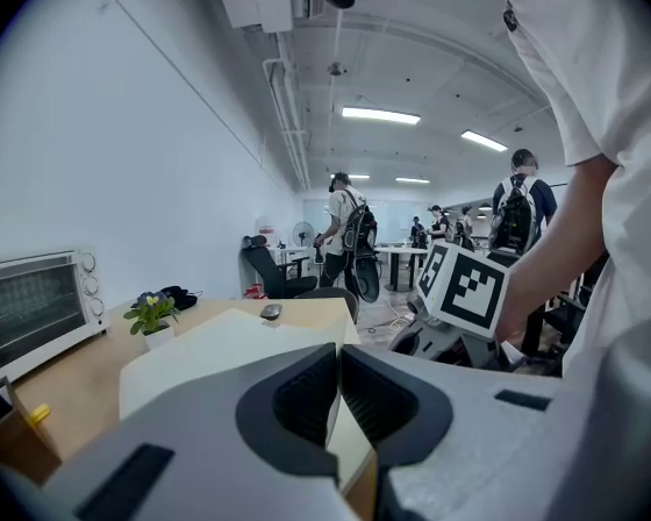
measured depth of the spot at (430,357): 132 millimetres
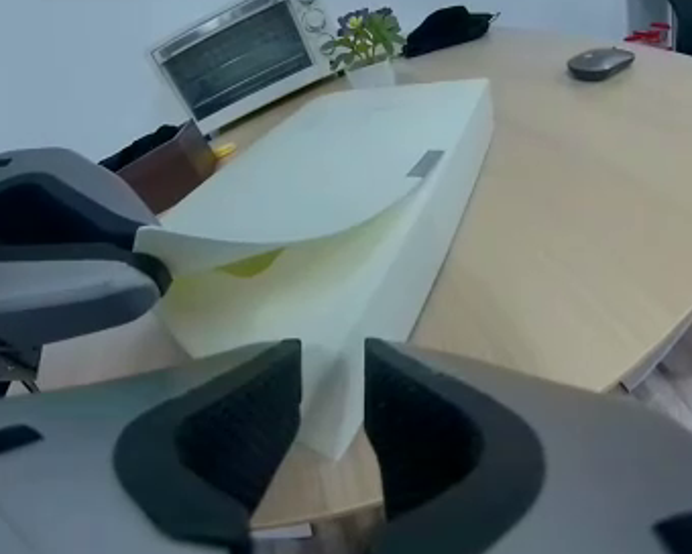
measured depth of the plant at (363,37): 340 millimetres
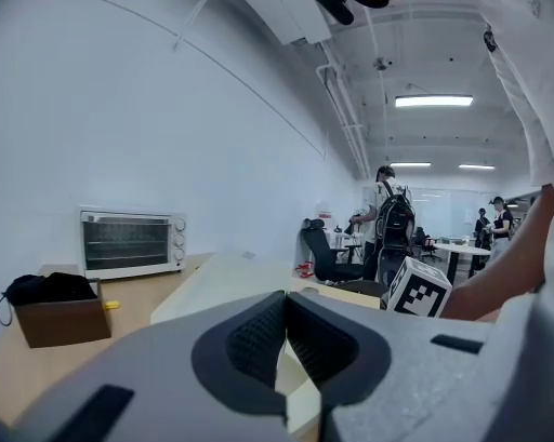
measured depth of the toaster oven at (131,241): 486 millimetres
